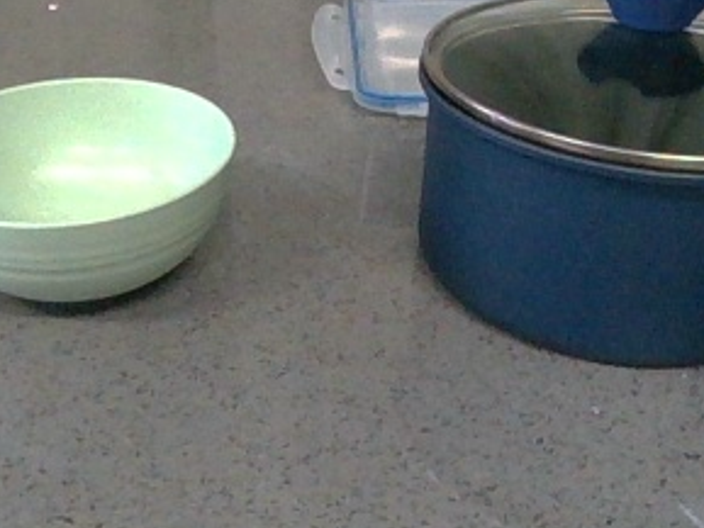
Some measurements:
Query: How far off is point (157, 419) from whoever took this picture? Measure in mm. Digits only.
Result: 325
Query: What distance is there between point (152, 195) and point (683, 385)? Measure in mm. Digits only.
Result: 233
Query: Compare point (152, 195) with point (315, 485): which one is closer to the camera?
Result: point (315, 485)
